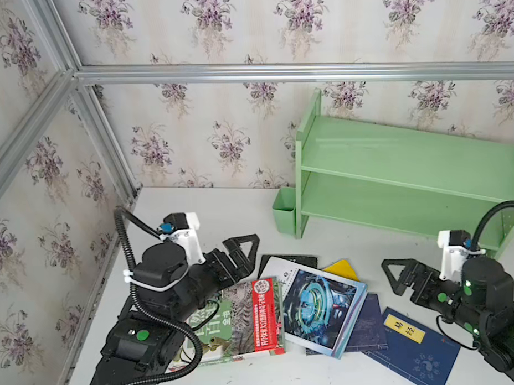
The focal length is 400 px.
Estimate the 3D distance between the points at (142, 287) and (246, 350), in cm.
38.1
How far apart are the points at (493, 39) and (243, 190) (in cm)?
77.6
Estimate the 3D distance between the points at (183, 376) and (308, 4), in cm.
82.5
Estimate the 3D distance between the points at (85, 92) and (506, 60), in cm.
103.7
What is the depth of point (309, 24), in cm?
95.1
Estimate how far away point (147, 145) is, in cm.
118.3
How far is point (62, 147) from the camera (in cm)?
92.8
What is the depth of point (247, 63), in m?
1.021
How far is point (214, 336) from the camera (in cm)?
88.7
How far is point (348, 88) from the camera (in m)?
1.074
